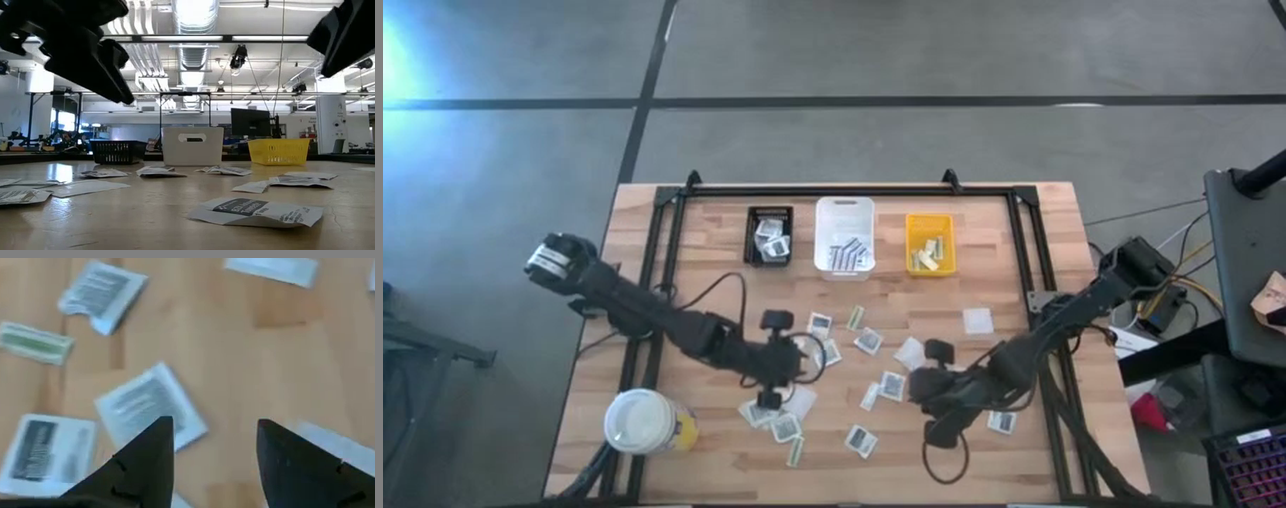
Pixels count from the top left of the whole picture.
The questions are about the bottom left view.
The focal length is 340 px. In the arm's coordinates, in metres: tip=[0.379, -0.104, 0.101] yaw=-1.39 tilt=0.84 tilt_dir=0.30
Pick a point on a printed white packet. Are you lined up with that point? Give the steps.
Printed white packet: at (148, 404)
Where the gripper would land, going straight down: (226, 480)
Error right in the picture ≈ -0.046 m
Error up in the picture ≈ 0.047 m
Picture right, in the arm's axes = (cos(yaw), sin(yaw)) = (cos(-1.39), sin(-1.39)) = (0.180, -0.984)
Picture up, in the arm's axes = (-sin(yaw), cos(yaw)) = (0.984, 0.180)
Move = error right * picture right + error up * picture up = -0.046 * (0.180, -0.984) + 0.047 * (0.984, 0.180) = (0.038, 0.054) m
Goal = tip + move = (0.379, -0.104) + (0.038, 0.054) = (0.417, -0.050) m
Length of the move = sqrt(0.038^2 + 0.054^2) = 0.066 m
Lined up (within 0.02 m)? 0.066 >= 0.02, so no
